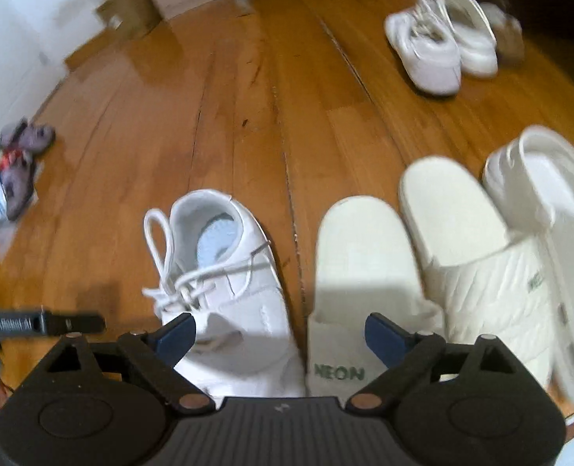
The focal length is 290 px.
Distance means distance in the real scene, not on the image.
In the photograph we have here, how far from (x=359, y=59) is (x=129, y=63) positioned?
0.86m

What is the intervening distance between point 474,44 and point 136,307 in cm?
60.2

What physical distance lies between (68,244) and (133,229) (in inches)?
6.82

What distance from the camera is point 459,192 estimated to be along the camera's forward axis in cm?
24.8

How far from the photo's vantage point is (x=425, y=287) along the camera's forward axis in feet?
0.77

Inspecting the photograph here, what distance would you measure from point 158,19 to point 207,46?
72.0 centimetres

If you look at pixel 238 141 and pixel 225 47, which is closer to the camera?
pixel 238 141

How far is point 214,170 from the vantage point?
1.235 ft

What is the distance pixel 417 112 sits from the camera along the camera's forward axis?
13.47 inches

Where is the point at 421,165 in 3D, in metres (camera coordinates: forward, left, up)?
(0.274, -0.137, 0.070)

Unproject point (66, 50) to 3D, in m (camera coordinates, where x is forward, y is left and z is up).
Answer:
(1.134, 1.309, 1.128)

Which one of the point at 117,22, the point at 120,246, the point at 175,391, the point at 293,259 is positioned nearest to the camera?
the point at 175,391

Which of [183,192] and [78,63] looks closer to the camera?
[183,192]

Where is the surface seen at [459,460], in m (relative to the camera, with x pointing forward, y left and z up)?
(0.033, -0.030, -0.039)

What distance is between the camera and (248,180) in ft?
1.15

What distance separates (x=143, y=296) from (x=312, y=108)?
330 millimetres

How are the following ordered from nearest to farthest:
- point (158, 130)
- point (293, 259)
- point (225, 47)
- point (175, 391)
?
point (175, 391), point (293, 259), point (158, 130), point (225, 47)

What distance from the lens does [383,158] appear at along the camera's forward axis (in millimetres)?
318

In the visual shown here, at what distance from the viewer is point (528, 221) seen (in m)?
0.19

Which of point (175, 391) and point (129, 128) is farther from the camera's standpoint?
point (129, 128)

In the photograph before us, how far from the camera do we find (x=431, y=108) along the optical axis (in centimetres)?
34.1

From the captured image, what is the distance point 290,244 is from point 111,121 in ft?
1.95

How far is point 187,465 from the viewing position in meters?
0.04
